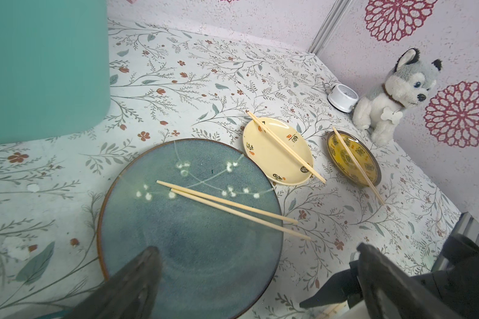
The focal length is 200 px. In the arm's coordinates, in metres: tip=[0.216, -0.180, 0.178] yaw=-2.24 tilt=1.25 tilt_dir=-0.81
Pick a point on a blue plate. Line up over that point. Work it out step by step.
Blue plate: at (219, 251)
Going straight down, the gripper lands at: (202, 302)
Offset right in the image ≈ 0.013 m
Offset up in the image ≈ 0.047 m
Image right, in the arm's axes = (cos(yaw), sin(yaw)) = (cos(-2.24), sin(-2.24)) = (-0.620, -0.784)
Image up, in the arm's axes = (-sin(yaw), cos(yaw)) = (0.784, -0.620)
Move = offset right × image right + offset up × image up = 0.013 × (-0.620, -0.784) + 0.047 × (0.784, -0.620) = (0.029, -0.039) m
Goal = tip + move = (0.216, -0.180) + (0.029, -0.039) = (0.245, -0.219) m
Length of the move = √(0.029² + (-0.039)²) = 0.049 m
Lined up before the move (within 0.02 m)? 0.049 ≥ 0.02, so no
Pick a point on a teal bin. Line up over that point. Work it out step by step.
Teal bin: at (47, 3)
Going straight down, the gripper lands at: (202, 302)
Offset right in the image ≈ -0.178 m
Offset up in the image ≈ 0.155 m
Image right, in the arm's axes = (cos(yaw), sin(yaw)) = (cos(-2.24), sin(-2.24)) = (-0.620, -0.784)
Image up, in the arm's axes = (-sin(yaw), cos(yaw)) = (0.784, -0.620)
Move = offset right × image right + offset up × image up = -0.178 × (-0.620, -0.784) + 0.155 × (0.784, -0.620) = (0.232, 0.043) m
Goal = tip + move = (0.216, -0.180) + (0.232, 0.043) = (0.448, -0.137) m
Length of the move = √(0.232² + 0.043²) = 0.236 m
Lined up before the move (within 0.02 m)? 0.236 ≥ 0.02, so no
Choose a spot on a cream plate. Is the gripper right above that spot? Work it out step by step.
Cream plate: at (280, 166)
Going straight down, the gripper lands at: (202, 302)
Offset right in the image ≈ 0.103 m
Offset up in the image ≈ 0.192 m
Image right, in the arm's axes = (cos(yaw), sin(yaw)) = (cos(-2.24), sin(-2.24)) = (-0.620, -0.784)
Image up, in the arm's axes = (-sin(yaw), cos(yaw)) = (0.784, -0.620)
Move = offset right × image right + offset up × image up = 0.103 × (-0.620, -0.784) + 0.192 × (0.784, -0.620) = (0.087, -0.200) m
Goal = tip + move = (0.216, -0.180) + (0.087, -0.200) = (0.303, -0.380) m
Length of the move = √(0.087² + (-0.200)²) = 0.218 m
Lined up (within 0.02 m)? 0.218 ≥ 0.02, so no
